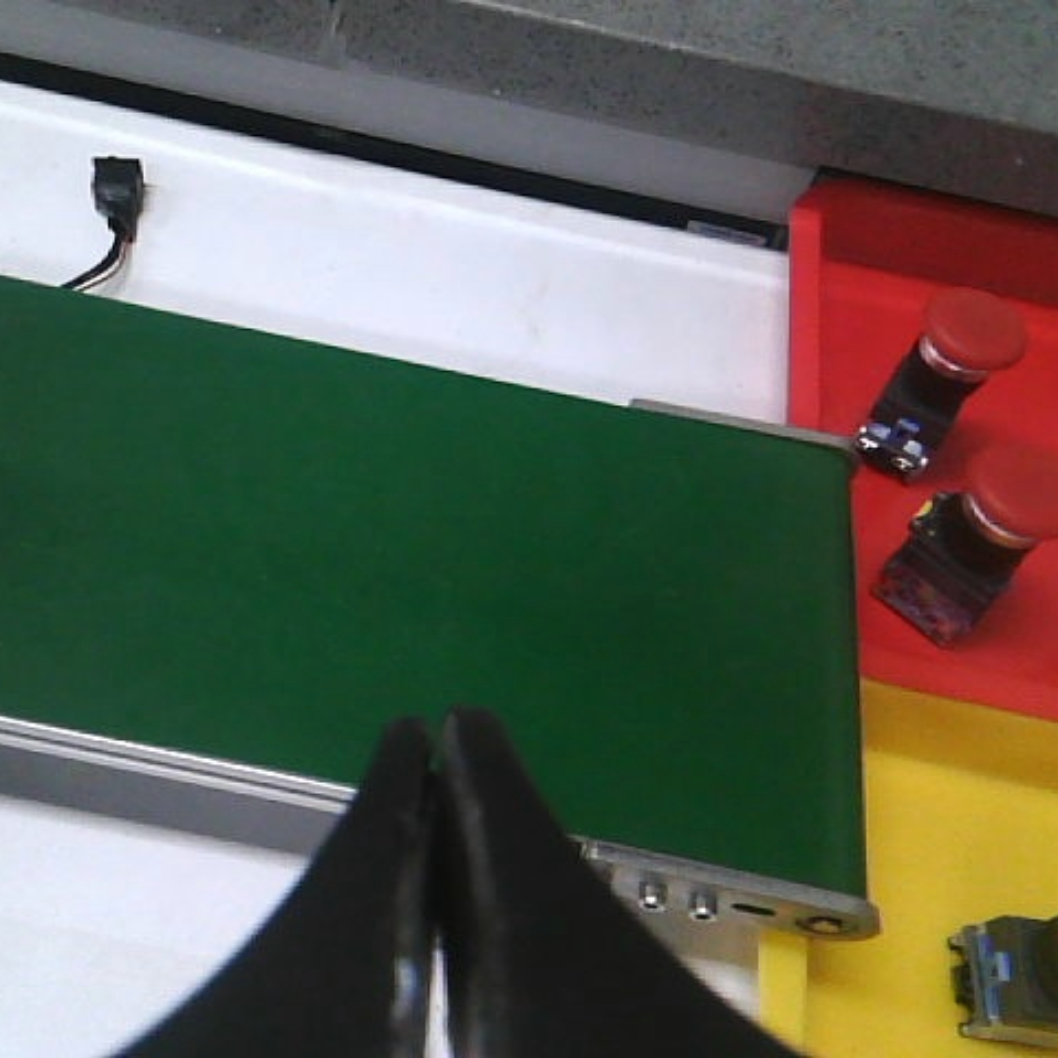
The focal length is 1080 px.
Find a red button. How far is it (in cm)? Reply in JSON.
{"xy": [975, 329], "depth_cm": 39.1}
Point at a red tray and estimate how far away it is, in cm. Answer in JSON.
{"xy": [876, 247], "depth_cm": 50.3}
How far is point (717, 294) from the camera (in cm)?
49.8
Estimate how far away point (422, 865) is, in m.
0.084
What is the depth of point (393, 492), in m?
0.340
